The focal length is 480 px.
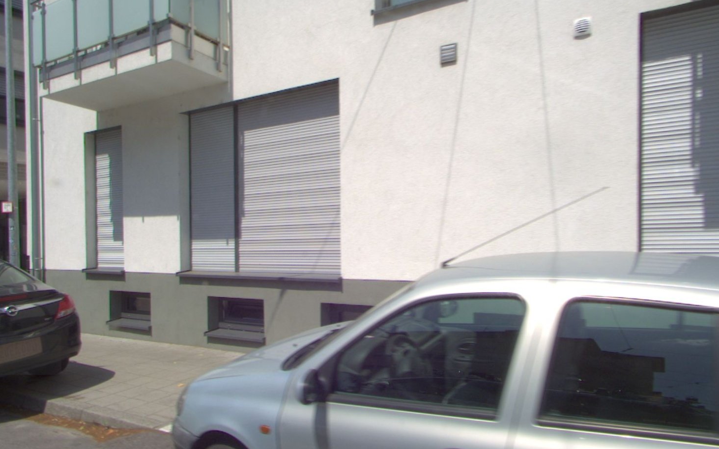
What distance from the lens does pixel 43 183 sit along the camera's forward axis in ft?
30.5

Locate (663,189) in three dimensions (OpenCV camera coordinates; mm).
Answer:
(2801, -303, 4512)

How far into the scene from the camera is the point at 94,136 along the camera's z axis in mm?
8767

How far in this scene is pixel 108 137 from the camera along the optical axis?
860 cm

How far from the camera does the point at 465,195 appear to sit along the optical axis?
5205mm

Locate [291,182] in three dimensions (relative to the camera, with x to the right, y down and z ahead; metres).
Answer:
(-0.93, -0.54, 6.60)

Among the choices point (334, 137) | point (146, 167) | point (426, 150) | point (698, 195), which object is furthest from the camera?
point (146, 167)

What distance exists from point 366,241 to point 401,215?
1.78ft

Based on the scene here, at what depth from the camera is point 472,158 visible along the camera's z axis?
5.17 m

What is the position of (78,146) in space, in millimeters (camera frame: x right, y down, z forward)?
(-5082, -1359, 8759)

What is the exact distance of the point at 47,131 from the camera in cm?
925

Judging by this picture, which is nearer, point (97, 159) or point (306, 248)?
point (306, 248)

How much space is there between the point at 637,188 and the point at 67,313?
5830 mm

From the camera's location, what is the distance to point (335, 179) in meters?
6.22

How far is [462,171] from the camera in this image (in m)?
5.21

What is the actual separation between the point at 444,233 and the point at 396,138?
46.5 inches

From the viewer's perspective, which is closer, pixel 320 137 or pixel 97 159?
pixel 320 137

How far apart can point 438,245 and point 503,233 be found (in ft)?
2.37

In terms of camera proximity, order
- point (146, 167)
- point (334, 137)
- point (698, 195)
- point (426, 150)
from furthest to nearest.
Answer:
point (146, 167) → point (334, 137) → point (426, 150) → point (698, 195)

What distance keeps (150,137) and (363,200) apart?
4.06 metres

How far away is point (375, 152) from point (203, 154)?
3093 mm

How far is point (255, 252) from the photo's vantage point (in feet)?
22.4

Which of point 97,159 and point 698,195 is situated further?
point 97,159
